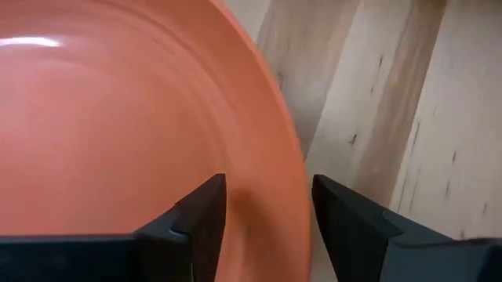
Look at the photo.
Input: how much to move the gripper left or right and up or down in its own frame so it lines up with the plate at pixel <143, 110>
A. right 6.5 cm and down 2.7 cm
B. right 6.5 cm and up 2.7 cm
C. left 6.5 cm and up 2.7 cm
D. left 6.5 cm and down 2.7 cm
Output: C. left 6.5 cm and up 2.7 cm
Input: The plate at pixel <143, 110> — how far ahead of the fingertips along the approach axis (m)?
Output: 0.028 m.
